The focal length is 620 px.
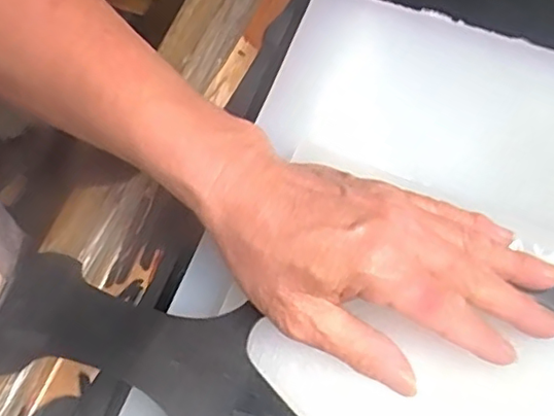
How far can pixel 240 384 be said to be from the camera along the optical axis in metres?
0.299

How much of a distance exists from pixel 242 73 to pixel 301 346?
20.8 cm

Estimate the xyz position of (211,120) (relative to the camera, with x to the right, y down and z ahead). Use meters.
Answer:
(-0.032, -0.043, 0.308)

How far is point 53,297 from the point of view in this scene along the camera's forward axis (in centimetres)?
32.6

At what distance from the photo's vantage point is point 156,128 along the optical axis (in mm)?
293

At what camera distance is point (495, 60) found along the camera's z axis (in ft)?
1.321

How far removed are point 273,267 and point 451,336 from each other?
8.6 centimetres

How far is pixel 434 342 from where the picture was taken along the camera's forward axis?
30.1 cm

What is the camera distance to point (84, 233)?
359mm

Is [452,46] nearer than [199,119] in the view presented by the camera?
No

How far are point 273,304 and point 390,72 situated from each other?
0.716ft

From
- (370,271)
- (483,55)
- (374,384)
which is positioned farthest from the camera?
(483,55)

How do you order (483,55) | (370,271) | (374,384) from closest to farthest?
(370,271) → (374,384) → (483,55)

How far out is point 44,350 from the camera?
31.1cm

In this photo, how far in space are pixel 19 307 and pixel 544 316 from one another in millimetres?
263

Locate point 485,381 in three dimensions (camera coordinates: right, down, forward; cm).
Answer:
(9.9, 8.2, 29.9)

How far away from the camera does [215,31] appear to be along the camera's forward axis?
412 mm

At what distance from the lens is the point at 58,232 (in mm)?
359

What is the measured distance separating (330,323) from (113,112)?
0.469ft

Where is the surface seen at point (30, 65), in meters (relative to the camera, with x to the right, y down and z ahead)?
(-0.123, -0.071, 0.310)

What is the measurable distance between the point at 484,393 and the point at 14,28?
289 mm

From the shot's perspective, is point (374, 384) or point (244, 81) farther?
point (244, 81)

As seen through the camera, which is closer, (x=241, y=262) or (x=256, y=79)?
(x=241, y=262)
